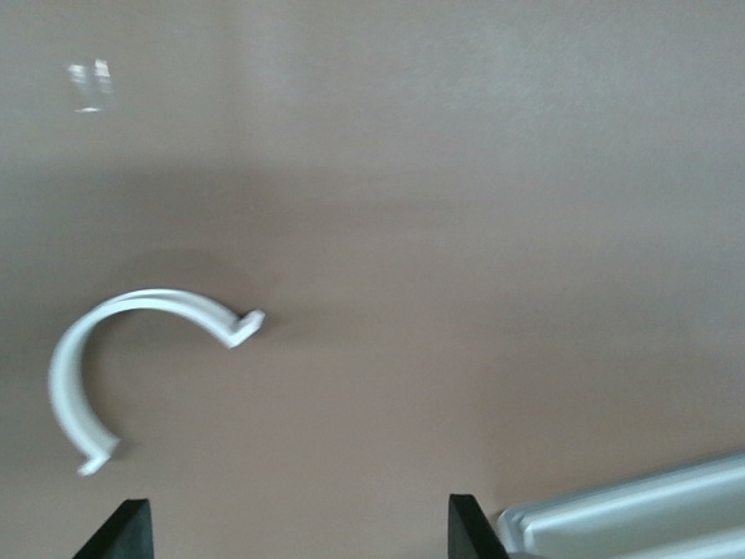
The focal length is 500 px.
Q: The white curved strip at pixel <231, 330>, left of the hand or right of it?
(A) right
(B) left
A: B
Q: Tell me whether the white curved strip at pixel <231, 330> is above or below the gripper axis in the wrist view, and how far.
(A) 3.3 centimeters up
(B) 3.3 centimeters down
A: A
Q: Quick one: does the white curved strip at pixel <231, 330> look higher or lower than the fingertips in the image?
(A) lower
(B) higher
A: B
